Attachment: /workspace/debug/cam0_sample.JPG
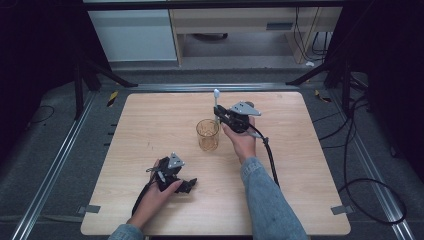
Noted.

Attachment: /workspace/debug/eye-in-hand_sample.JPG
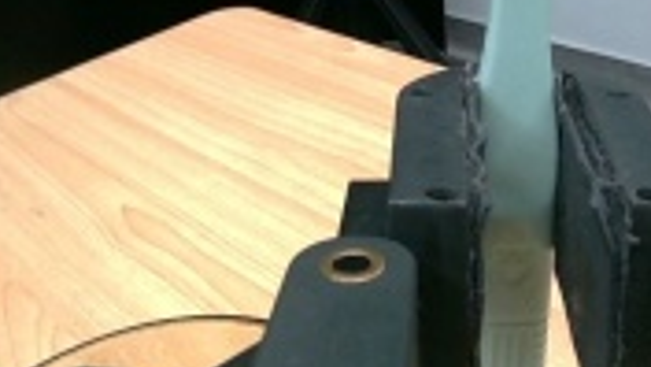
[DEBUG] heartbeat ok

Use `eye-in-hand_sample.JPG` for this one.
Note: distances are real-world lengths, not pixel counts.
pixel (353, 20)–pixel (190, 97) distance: 1081 mm
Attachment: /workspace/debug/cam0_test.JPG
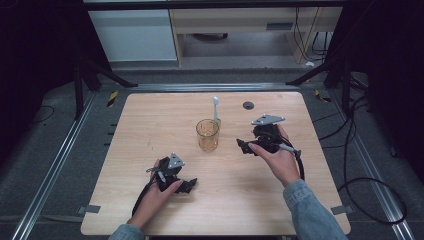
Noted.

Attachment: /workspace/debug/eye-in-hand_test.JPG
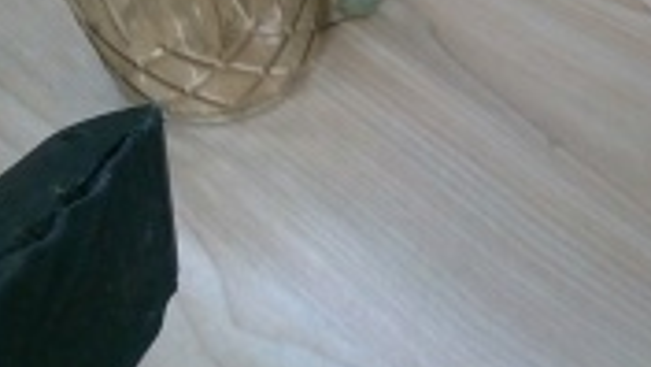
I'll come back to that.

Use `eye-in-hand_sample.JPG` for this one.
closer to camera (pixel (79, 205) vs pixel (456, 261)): pixel (456, 261)
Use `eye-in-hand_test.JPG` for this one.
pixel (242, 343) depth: 216 mm
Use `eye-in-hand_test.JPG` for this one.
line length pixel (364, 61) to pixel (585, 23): 74 mm
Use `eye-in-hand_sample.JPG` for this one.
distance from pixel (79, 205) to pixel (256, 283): 108 mm
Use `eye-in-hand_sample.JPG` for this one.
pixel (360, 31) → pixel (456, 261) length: 1464 mm
